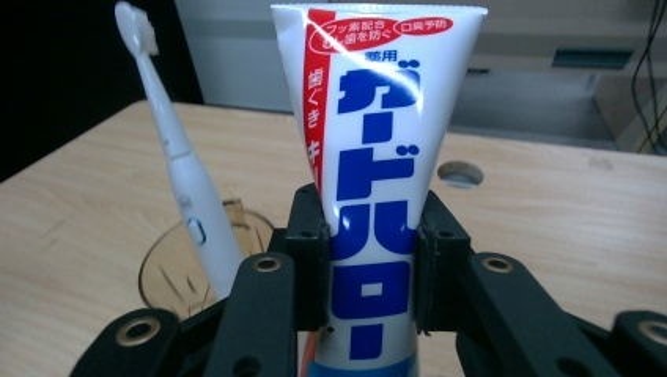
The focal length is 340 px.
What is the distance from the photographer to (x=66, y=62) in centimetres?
104.6

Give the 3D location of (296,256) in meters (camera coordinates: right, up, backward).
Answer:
(-0.008, -0.015, -0.075)

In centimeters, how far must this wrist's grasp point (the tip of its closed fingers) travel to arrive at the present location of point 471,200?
27.1

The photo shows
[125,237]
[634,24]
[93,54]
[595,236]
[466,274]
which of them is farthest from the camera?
[93,54]

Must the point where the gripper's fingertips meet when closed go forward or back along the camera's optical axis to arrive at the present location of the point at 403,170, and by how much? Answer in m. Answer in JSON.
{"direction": "back", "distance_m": 0.033}

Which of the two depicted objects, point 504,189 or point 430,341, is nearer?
point 430,341

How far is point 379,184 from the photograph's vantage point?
0.260 feet

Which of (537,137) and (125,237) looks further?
(537,137)

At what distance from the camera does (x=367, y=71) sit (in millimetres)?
76

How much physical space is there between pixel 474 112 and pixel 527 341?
1675 millimetres

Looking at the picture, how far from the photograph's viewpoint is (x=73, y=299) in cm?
29.3

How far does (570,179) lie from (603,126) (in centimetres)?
137.7

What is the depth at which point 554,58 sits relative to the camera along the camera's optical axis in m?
1.136

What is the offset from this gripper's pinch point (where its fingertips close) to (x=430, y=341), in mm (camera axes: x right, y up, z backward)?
(60, -103, -129)

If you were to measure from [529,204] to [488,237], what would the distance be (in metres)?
0.066

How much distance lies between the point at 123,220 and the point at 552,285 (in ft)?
1.352

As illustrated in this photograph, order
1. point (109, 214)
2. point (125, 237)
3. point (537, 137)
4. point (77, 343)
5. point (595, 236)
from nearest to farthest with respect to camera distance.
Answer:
point (77, 343)
point (595, 236)
point (125, 237)
point (109, 214)
point (537, 137)

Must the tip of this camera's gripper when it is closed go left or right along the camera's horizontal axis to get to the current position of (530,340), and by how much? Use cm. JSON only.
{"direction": "right", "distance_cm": 2.1}

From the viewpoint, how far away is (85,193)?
1.333ft

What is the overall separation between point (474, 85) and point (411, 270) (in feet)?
6.279

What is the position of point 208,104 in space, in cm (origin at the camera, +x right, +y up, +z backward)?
(-59.7, 40.3, -163.9)

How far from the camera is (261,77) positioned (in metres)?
1.487

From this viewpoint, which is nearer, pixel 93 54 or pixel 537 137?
pixel 93 54

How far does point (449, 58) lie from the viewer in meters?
0.077

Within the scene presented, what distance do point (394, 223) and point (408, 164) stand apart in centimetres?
1.4

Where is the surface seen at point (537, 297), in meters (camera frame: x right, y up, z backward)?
(0.036, -0.019, -0.060)

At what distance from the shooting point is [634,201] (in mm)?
331
